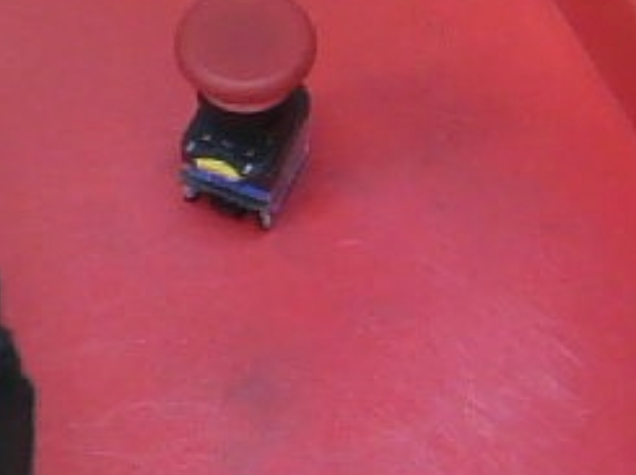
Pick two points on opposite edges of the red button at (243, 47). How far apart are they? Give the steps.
True size ≈ 3.6 cm
Opposite edges: (200, 91), (290, 1)
Size in the image = √((290 − 200)² + (91 − 1)²) = 127 px
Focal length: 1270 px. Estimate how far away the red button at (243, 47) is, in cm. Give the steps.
Depth = focal length × true size ÷ size in the image = 1270 × 3.6 ÷ 127 = 36.0 cm
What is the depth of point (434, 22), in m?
0.45
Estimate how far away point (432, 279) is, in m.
0.39
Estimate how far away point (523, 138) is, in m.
0.42
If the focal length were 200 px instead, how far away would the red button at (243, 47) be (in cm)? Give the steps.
Depth = focal length × true size ÷ size in the image = 200 × 3.6 ÷ 127 = 5.7 cm
